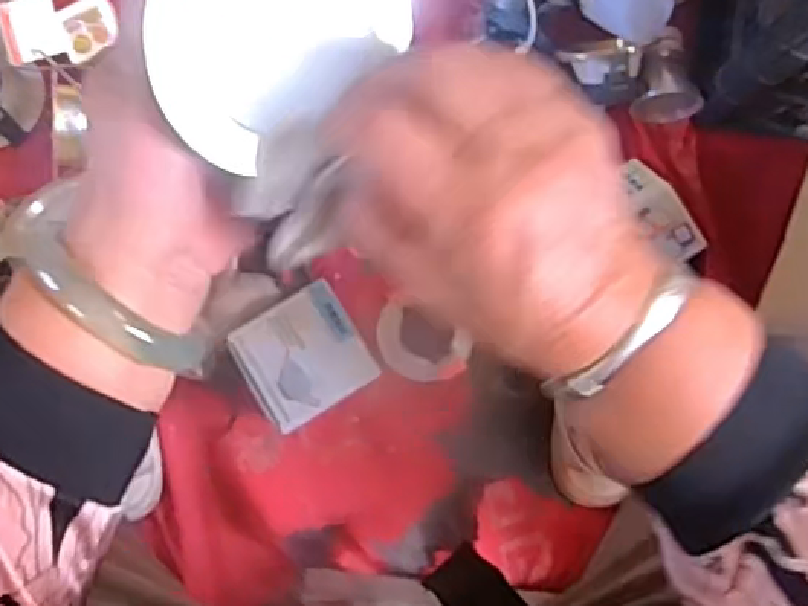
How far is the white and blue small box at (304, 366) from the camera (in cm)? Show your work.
Opposite edges: (248, 393), (355, 326)
Physical span: about 10.6 cm
Span in the image = sqrt((355 - 248)^2 + (393 - 326)^2) = 126 px
Focal length: about 880 px
Depth = focal length * physical span / span in the image = 880 * 10.6 / 126 = 74.0 cm
